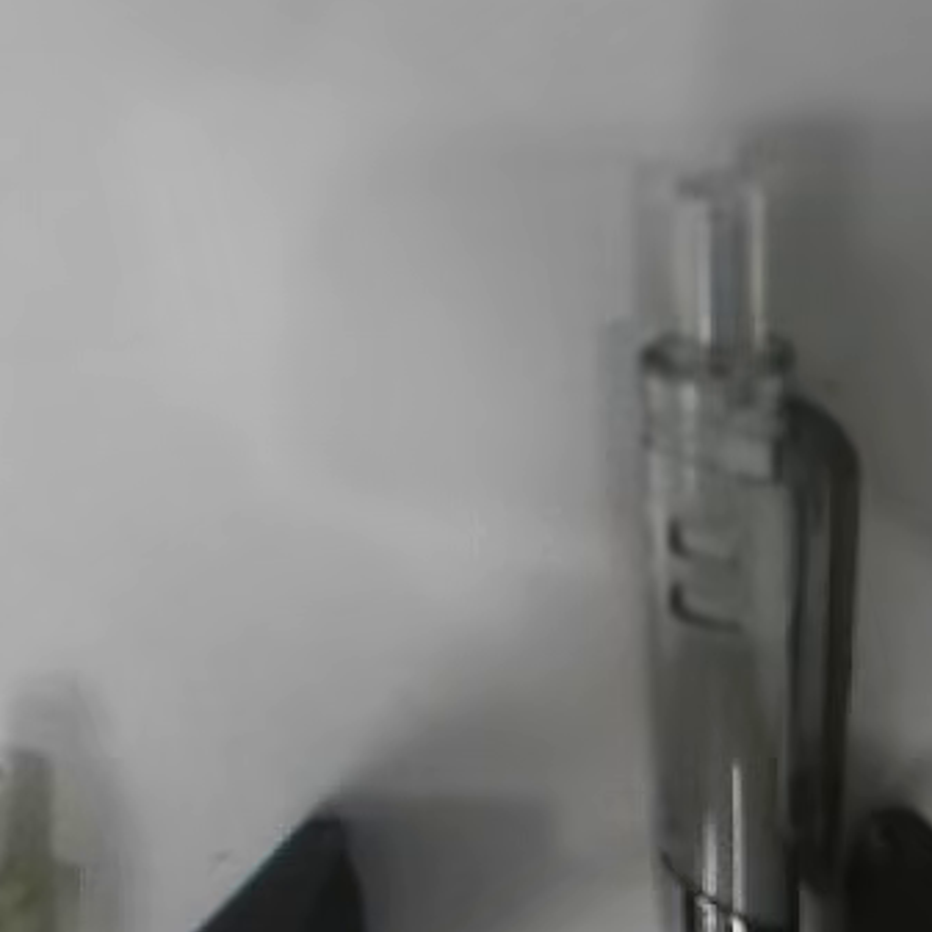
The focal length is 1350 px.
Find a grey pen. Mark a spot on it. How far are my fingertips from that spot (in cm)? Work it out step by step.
Where the fingertips would meet: pixel (599, 857), depth: about 12.1 cm
Grey pen: pixel (750, 474), depth: about 9.3 cm
Forward = object depth - fingertip depth = 9.3 - 12.1 = -2.8 cm
Right of the fingertips: about 1.1 cm
Down from the fingertips: about -3.2 cm
Total distance = sqrt(forward^2 + right^2 + down^2) = sqrt((-2.8)^2 + 1.1^2 + (-3.2)^2) = 4.4 cm
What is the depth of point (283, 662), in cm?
10.9
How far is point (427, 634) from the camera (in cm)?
10.8
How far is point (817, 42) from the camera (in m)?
0.089
